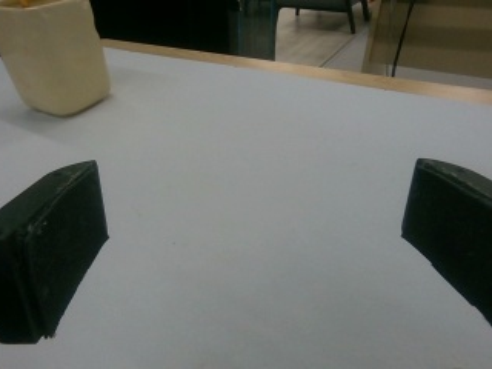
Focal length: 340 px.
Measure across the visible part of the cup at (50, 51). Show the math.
Actual span ≈ 10.2 cm
Edge pixels: (5, 65), (99, 38)
Span in pixels = √((99 − 5)² + (65 − 38)²) = 98 px
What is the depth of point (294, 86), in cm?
41.2
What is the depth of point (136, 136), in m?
0.33
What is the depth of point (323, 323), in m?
0.17
